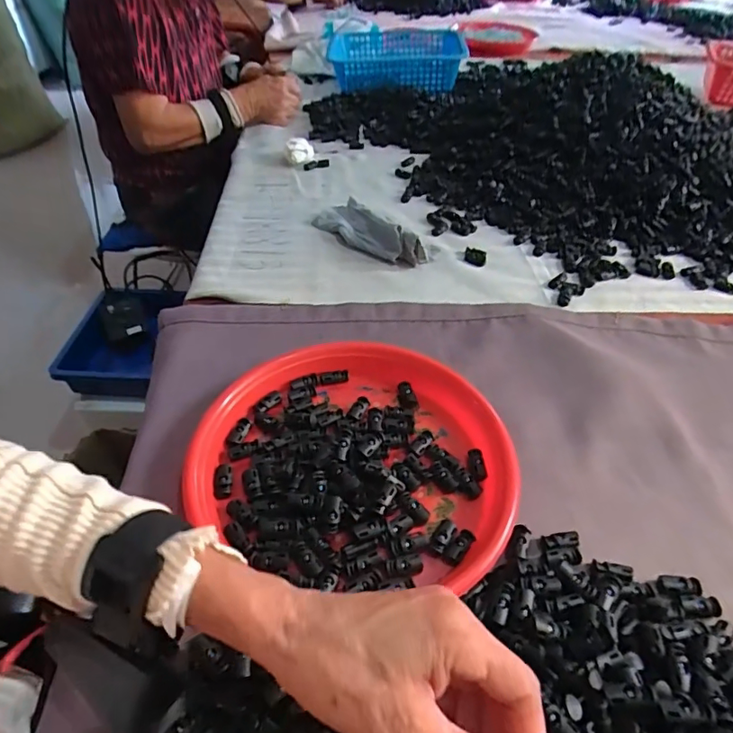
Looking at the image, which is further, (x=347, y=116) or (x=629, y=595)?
(x=347, y=116)

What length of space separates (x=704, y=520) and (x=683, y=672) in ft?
0.470

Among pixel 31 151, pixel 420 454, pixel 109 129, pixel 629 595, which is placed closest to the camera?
pixel 629 595

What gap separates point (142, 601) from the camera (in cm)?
22.9

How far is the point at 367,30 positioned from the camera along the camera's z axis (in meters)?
1.228

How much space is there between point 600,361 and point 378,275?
0.897 feet

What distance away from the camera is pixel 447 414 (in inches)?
18.19

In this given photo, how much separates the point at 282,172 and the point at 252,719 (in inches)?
29.76

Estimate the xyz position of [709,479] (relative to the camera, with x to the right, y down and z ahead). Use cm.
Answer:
(29.0, 9.6, 43.1)

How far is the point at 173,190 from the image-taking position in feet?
3.464

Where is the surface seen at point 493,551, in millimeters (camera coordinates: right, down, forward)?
(89, 130, 357)

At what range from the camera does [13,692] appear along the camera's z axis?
32.5cm

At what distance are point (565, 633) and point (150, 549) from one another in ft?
0.847

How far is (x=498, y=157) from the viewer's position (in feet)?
2.634

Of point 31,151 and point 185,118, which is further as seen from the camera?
point 31,151

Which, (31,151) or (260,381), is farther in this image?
(31,151)

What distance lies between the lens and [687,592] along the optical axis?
1.175 ft

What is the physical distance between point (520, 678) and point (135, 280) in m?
1.026

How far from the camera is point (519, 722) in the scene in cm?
21.2

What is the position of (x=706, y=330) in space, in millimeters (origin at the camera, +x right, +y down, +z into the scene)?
(385, -41, 577)

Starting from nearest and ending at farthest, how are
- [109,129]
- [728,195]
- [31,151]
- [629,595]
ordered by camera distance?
[629,595] → [728,195] → [109,129] → [31,151]

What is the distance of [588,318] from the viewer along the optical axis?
1.914ft

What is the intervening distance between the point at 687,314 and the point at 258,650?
59.6cm
